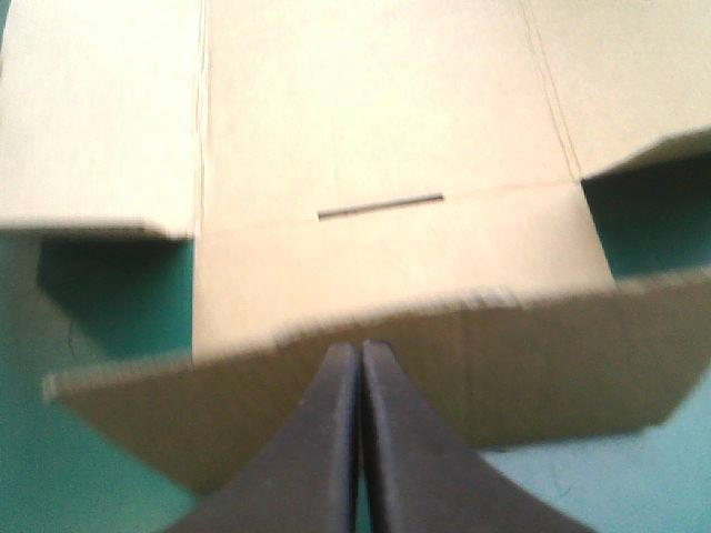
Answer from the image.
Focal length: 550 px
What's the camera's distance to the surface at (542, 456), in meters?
0.195
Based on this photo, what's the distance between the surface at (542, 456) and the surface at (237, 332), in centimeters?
12.3
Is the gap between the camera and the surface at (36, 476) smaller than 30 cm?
yes
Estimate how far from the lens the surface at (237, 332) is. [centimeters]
22.3
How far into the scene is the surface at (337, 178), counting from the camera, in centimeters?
25.1
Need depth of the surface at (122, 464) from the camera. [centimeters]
20.4
